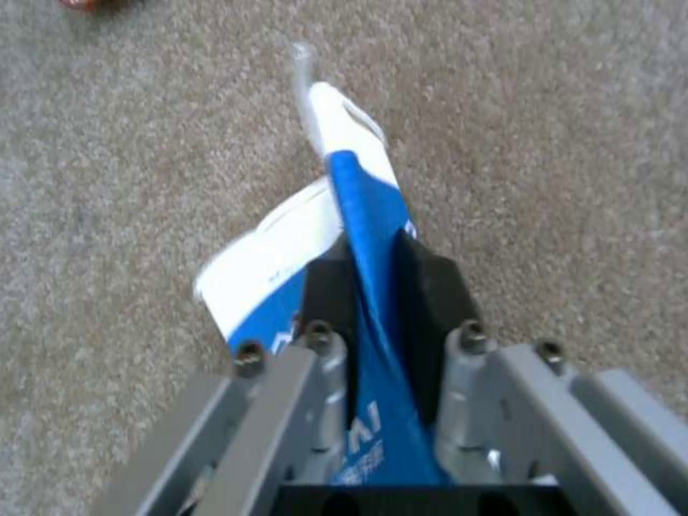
Q1. Could you estimate how far the spot at pixel x=346, y=322 is from the camera? In cm, please. Answer in JSON.
A1. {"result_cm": 8.8}

Q2. What is the distance between the spot at pixel x=458, y=356 and the spot at pixel x=439, y=340, measured point to point? In cm, please. Answer in JSON.
A2. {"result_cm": 0.6}

Q3. For this image, determine the depth of the spot at pixel x=438, y=380. In cm, please. Answer in JSON.
A3. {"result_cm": 9.0}

Q4. Please tell me the depth of the spot at pixel x=461, y=371 as seen from the camera. In cm, please. Answer in JSON.
A4. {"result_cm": 8.1}

Q5. Please estimate how far the spot at pixel x=461, y=371 lies from the spot at pixel x=438, y=380. In cm, please. Answer in JSON.
A5. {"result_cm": 1.0}

Q6. Tell me the distance from the camera to the spot at pixel x=439, y=340. In cm, please. Answer in JSON.
A6. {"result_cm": 8.5}

